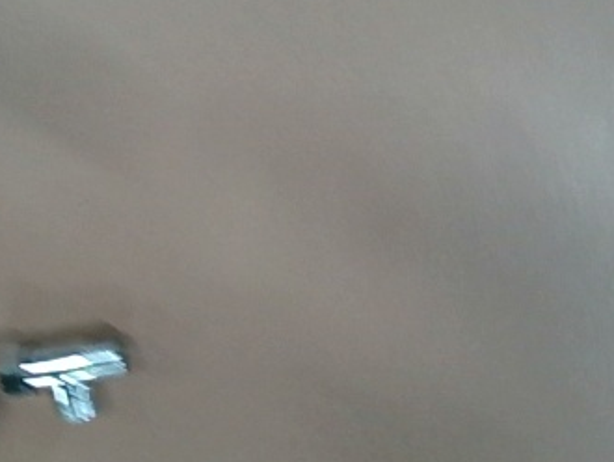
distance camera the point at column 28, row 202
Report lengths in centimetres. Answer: I'd estimate 31.3 cm.
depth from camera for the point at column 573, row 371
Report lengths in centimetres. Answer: It's about 35.6 cm away.
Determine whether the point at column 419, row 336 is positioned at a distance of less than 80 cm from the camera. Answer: yes
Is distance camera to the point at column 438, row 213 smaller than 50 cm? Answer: yes
